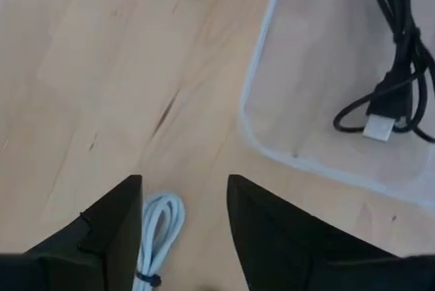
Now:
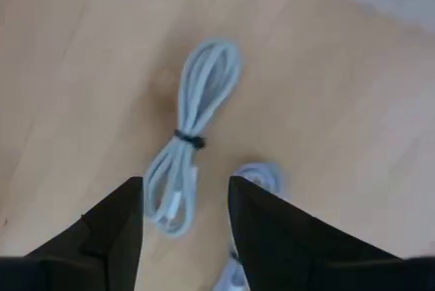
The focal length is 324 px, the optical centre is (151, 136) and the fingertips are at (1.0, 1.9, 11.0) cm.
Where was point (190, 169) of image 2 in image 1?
out of view
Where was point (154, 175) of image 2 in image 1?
out of view
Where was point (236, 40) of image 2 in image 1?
[181, 189]
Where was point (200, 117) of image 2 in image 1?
[155, 257]
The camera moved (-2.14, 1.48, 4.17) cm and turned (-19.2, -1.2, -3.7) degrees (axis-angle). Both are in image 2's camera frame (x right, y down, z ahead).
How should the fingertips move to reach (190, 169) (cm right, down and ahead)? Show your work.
Match in image 1: out of view, so can't triangulate
Depth by eye ~ 17.8 cm
Right of the camera = (x - centre x) * depth / focal length = (190 - 151) * 17.8 / 324 = 2.1 cm
Down from the camera = (y - centre y) * depth / focal length = (169 - 136) * 17.8 / 324 = 1.8 cm
From the fingertips = (right, down, depth) - fingertips = (2.1, 1.8, 17.8) - (1.0, 1.9, 11.0) = (1.1, -0.1, 6.8) cm
Is that point where the fingertips would close? no
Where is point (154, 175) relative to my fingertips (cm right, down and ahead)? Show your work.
Match in image 1: out of view, so can't triangulate
Depth by eye ~ 18.7 cm
Right of the camera = (x - centre x) * depth / focal length = (154 - 151) * 18.7 / 324 = 0.2 cm
Down from the camera = (y - centre y) * depth / focal length = (175 - 136) * 18.7 / 324 = 2.3 cm
From the fingertips = (right, down, depth) - fingertips = (0.2, 2.3, 18.7) - (1.0, 1.9, 11.0) = (-0.8, 0.4, 7.7) cm
Is that point where the fingertips would close? no
